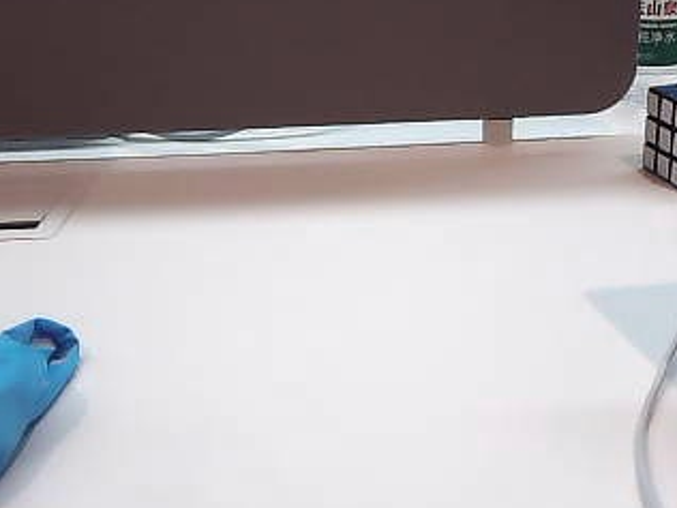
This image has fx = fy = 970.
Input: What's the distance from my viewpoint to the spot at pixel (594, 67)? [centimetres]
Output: Approx. 71.9 centimetres.
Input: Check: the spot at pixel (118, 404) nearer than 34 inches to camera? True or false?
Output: True.
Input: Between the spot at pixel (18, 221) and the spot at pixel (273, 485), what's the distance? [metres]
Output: Approx. 0.351 metres.
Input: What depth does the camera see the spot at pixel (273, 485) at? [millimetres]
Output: Approx. 392 millimetres.
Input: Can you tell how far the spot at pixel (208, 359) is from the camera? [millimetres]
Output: Approx. 487 millimetres.
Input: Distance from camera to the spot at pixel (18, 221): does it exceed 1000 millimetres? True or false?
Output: False.
